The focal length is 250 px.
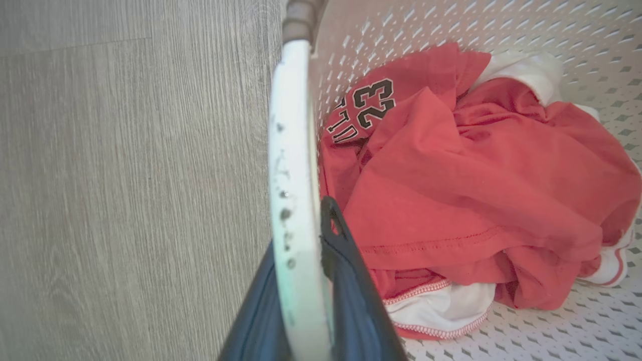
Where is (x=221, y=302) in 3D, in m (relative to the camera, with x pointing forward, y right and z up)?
(0.234, -0.094, -0.125)

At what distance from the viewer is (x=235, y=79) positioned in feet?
0.806

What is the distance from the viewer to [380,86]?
179mm

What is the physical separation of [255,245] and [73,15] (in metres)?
0.299

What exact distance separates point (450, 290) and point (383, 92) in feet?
0.502

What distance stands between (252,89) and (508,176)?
8.84 inches

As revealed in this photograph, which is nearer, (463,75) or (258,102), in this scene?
(463,75)

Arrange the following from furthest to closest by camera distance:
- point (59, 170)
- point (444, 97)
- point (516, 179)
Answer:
1. point (59, 170)
2. point (444, 97)
3. point (516, 179)

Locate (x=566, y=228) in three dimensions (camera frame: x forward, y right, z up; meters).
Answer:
(0.139, 0.147, -0.033)

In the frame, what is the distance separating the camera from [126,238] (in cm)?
22.7

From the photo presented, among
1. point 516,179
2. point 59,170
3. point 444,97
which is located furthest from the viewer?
point 59,170

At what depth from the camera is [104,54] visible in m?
0.235

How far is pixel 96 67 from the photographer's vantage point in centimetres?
23.4

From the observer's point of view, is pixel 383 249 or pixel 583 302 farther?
pixel 583 302

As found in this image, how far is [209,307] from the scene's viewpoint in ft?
0.764

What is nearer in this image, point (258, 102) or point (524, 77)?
point (524, 77)

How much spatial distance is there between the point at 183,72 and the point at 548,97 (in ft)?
1.062

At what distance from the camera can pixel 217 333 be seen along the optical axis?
0.234 metres

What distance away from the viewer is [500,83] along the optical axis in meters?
0.187

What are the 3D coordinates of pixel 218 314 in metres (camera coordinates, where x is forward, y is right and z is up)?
(0.234, -0.097, -0.137)

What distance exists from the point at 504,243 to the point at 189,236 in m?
0.256

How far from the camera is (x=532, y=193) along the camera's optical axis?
0.141 metres

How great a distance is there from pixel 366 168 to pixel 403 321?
4.27 inches
